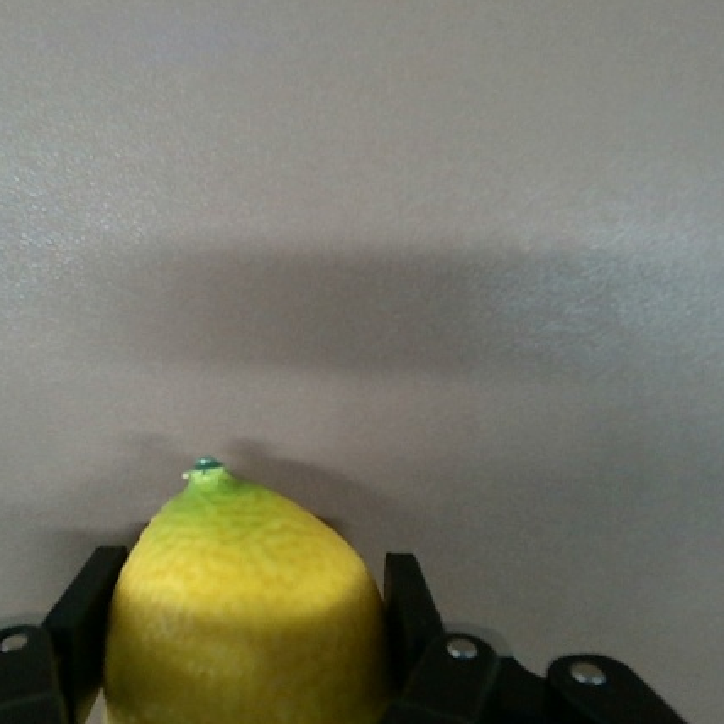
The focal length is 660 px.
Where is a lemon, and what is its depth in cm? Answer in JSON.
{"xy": [247, 628], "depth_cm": 11.9}
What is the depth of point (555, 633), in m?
0.174
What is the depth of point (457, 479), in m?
0.166
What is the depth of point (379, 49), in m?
0.151
